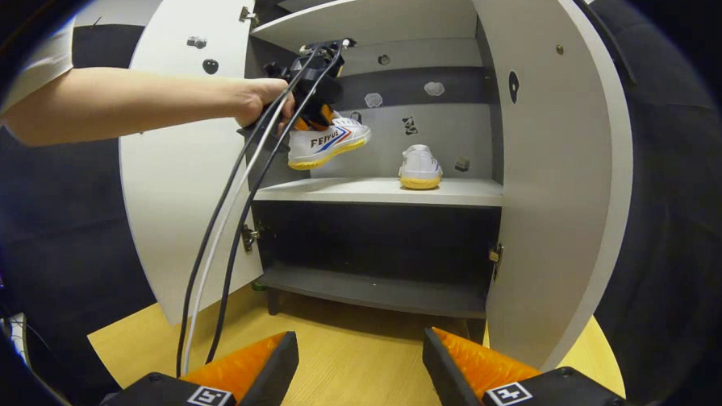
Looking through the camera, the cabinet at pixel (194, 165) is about 36.5 cm away.
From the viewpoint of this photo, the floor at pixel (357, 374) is 35.4 cm away.
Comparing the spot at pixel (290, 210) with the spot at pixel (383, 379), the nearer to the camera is the spot at pixel (383, 379).
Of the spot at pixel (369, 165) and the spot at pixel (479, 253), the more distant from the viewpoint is the spot at pixel (369, 165).
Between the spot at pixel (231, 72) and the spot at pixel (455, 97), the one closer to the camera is the spot at pixel (231, 72).
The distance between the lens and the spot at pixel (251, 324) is 50.8 cm.
